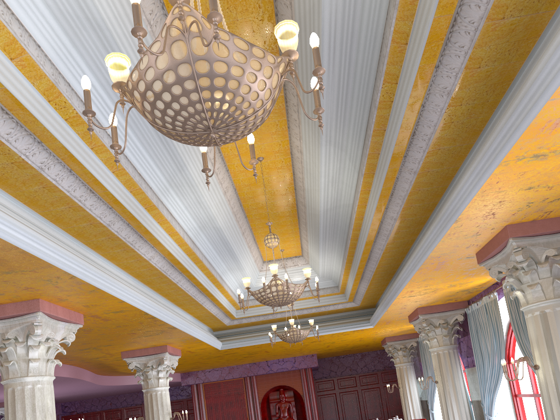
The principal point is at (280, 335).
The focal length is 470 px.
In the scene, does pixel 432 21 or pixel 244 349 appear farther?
pixel 244 349

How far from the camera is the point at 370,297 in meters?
10.9

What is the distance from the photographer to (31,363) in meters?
5.75

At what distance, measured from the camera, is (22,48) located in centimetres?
304

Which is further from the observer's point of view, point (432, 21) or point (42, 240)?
point (42, 240)

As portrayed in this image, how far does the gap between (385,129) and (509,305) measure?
4.48 metres

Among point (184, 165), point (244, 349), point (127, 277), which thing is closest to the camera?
point (184, 165)

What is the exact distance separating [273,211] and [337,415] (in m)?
12.0

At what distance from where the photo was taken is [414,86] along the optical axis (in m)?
3.64

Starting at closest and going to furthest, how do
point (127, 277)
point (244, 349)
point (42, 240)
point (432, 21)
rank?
point (432, 21)
point (42, 240)
point (127, 277)
point (244, 349)

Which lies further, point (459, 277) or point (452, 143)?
point (459, 277)

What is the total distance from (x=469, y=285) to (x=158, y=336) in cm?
585

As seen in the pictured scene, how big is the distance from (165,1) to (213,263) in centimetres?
495

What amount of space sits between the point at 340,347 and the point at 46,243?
486 inches

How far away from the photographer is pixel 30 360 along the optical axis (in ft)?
18.6

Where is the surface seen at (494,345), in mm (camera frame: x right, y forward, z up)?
(3897, 8525, -172)

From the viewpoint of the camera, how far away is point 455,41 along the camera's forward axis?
3.15 metres

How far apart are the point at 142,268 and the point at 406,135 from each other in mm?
4033

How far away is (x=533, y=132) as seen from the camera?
10.7 feet

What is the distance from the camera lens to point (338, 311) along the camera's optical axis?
479 inches

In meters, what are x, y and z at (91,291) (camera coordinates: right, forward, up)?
(-2.24, 5.54, 0.53)

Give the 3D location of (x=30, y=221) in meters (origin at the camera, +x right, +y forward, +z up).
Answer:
(-2.38, 4.47, 1.09)

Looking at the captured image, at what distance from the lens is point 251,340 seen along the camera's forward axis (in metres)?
12.1
